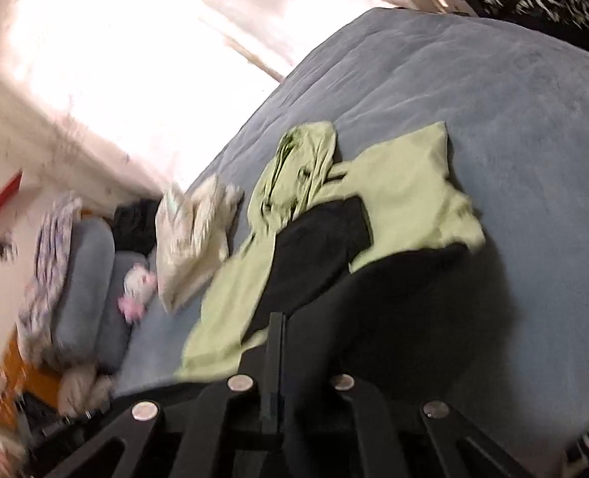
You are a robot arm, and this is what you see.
What depth does the camera see point column 249, row 152 at? About 0.992 m.
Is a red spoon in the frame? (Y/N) N.
between point column 411, row 367 and the plush toy which is further from camera
Don't guess: give 'absent' if it isn't shown. The plush toy.
Depth reading at the pillow at column 82, row 283? Don't guess: give 'absent' if it isn't shown. About 0.967 m.
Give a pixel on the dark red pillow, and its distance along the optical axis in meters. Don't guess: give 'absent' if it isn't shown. absent
